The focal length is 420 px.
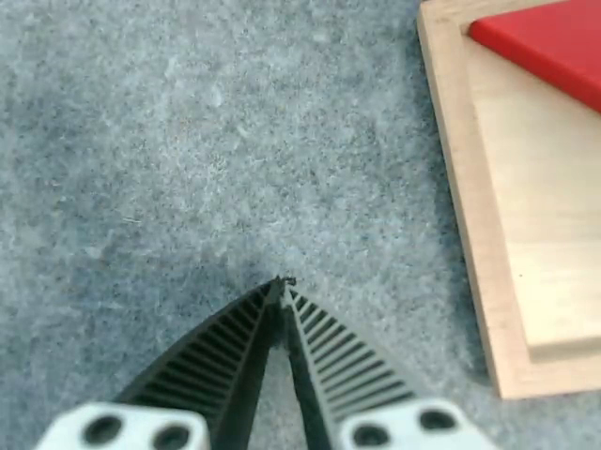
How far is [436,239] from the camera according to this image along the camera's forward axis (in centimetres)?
13.1

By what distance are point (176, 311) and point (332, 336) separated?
6.3 centimetres

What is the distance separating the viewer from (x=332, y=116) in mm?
139

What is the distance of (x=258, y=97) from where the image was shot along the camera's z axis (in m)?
0.143

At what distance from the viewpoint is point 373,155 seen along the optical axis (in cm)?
13.6

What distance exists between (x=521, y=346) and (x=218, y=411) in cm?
8.5

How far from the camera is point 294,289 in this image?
0.121m

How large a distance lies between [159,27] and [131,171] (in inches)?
2.04

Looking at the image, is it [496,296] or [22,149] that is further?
[22,149]

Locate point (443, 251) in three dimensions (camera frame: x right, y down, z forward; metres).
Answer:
(0.044, 0.008, 0.130)

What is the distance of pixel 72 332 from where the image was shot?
142mm

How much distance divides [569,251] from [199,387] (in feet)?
0.356

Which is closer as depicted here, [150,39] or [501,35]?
[501,35]

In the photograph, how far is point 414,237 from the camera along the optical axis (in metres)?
0.132

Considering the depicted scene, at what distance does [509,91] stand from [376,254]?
2.54 inches

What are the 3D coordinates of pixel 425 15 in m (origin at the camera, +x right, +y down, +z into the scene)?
(0.038, -0.064, 0.130)

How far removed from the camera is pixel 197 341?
0.319ft

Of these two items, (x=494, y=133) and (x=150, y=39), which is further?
(x=150, y=39)

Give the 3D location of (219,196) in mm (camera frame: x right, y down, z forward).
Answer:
(-27, -10, 141)

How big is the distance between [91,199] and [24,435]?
0.081m

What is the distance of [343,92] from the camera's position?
13.9 cm
